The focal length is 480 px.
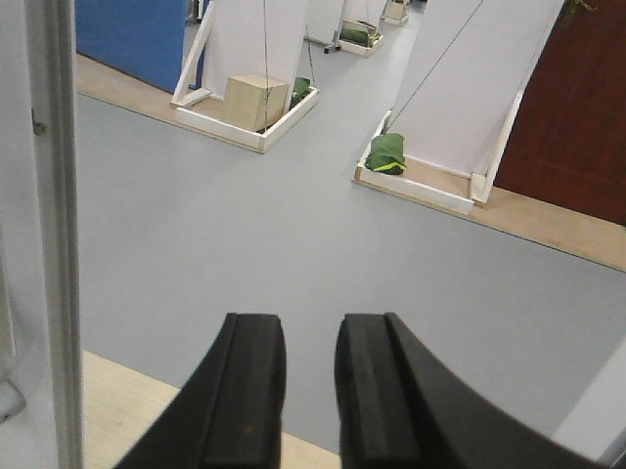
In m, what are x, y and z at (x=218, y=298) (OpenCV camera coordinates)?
(-0.300, 0.270, 1.587)

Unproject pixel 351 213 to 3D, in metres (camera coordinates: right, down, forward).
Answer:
(0.197, -0.015, 2.273)

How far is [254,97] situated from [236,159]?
1.173 feet

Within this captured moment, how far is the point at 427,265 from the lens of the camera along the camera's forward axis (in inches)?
80.24

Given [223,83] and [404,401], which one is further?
[223,83]

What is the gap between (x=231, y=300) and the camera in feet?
5.241

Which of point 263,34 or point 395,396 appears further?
point 263,34

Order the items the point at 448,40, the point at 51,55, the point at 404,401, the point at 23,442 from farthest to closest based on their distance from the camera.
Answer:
the point at 448,40 > the point at 23,442 > the point at 51,55 > the point at 404,401

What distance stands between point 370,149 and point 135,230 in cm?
137.3

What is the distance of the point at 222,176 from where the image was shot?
2.317 meters

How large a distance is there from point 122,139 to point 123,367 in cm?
146.0

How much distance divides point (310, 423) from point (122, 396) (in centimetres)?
47.9

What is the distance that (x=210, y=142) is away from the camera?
2.618 m

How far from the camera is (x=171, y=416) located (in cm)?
7.7

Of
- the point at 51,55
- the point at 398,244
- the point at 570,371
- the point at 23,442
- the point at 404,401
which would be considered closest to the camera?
the point at 404,401

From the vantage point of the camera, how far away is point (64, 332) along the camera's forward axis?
34.4cm

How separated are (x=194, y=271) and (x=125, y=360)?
17.02 inches

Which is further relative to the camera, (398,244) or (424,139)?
(424,139)

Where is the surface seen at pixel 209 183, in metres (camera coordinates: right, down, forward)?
(-0.463, -0.155, 2.235)

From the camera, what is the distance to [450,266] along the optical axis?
2076mm

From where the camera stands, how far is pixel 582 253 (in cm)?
242.7

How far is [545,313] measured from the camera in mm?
1930

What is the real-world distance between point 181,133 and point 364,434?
106.26 inches
